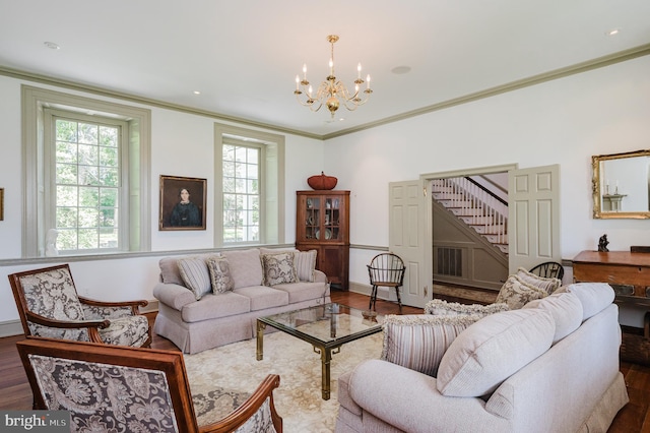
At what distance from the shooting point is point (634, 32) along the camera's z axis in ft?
10.5

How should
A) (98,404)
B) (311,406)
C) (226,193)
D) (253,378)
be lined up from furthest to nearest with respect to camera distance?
1. (226,193)
2. (253,378)
3. (311,406)
4. (98,404)

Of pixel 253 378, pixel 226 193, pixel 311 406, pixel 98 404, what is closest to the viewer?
pixel 98 404

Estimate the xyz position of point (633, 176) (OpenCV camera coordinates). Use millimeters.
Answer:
(3177, -413, 3588)

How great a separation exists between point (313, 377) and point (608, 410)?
6.67 feet

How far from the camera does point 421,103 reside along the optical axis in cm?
515

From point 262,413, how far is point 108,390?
64 centimetres

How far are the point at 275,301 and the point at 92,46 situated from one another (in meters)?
3.26

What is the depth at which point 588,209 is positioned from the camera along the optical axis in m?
3.85

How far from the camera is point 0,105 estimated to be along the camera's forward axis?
3.94 m

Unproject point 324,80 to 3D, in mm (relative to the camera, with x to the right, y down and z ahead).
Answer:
(-6, -1670, 4289)

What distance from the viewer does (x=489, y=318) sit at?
1.51m

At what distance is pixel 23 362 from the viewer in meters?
1.07

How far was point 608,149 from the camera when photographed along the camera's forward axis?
146 inches

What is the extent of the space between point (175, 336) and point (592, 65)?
17.6 feet

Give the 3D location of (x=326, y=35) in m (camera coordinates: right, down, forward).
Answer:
(0.01, -1.69, 3.25)

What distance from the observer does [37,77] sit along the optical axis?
13.5ft

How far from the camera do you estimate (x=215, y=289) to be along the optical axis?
3.96 m

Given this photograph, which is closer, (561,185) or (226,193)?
(561,185)

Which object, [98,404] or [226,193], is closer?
[98,404]

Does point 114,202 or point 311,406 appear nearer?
point 311,406

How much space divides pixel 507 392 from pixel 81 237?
5.25m

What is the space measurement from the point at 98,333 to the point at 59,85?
3.43 metres
